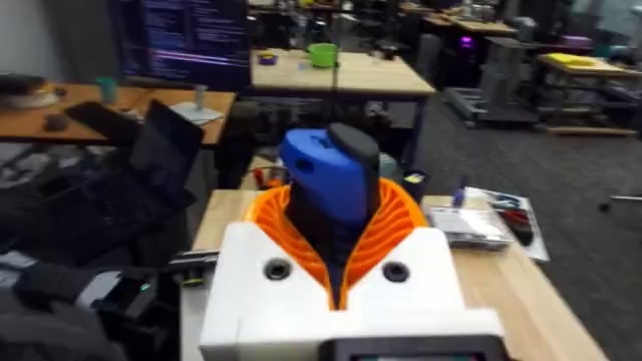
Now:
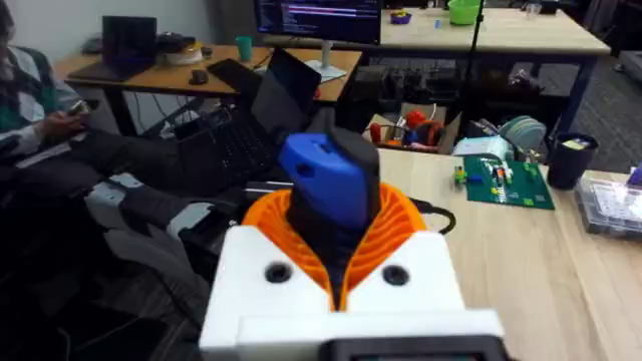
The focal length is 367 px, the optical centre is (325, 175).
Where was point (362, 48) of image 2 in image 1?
[234, 89]
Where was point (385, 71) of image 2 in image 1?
[258, 107]
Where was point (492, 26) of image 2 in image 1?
[346, 69]
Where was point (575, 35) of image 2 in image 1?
[410, 79]
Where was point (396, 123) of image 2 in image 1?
[276, 163]
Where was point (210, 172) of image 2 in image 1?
[90, 232]
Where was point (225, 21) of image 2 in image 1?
[76, 54]
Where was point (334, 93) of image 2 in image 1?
[213, 135]
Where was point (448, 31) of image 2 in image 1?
[311, 73]
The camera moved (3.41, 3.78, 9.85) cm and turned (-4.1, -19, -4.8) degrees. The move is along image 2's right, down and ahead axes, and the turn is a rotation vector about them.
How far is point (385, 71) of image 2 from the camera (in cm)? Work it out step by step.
In image 1: (258, 107)
Lens distortion: small
Without the rotation = (258, 107) rotated by (4.1, 19, 4.8) degrees = (388, 79)
Disparity in y = 79 - 71 = 8 px, too small to triangulate
Depth ~ 297.9 cm
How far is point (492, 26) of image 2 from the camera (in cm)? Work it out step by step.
In image 1: (346, 69)
Lens distortion: small
Without the rotation = (346, 69) rotated by (4.1, 19, 4.8) degrees = (489, 37)
Disparity in y = 37 - 26 = 11 px
Pixels from centre = 37 - 175 = -138 px
Depth = (focal length * move down - pixels from centre * move ahead) / disparity = (367 * 3.78 - (-138) * 9.85) / 11 = (1387.26 - (-1359.3)) / 11 = 2746.56 / 11 = 249.7 cm
